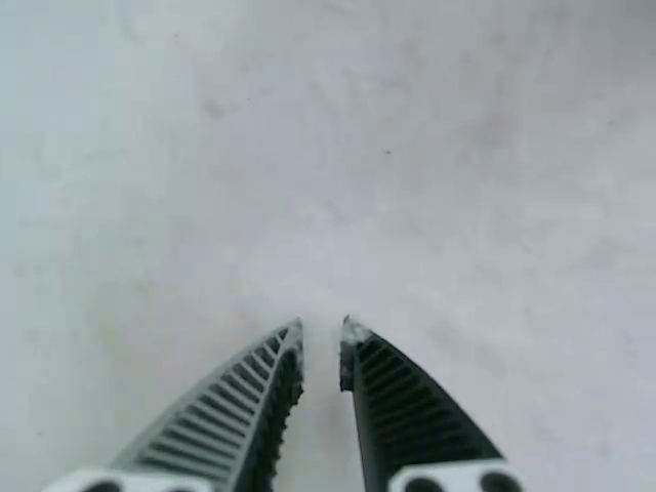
* **the surface at column 302, row 141 camera depth (cm):** 16.3
* **the surface at column 362, row 112 camera depth (cm):** 15.9
* **the surface at column 208, row 62 camera depth (cm):** 17.3
* **the surface at column 551, row 474 camera depth (cm):** 13.8
* **the surface at column 420, row 139 camera depth (cm):** 15.5
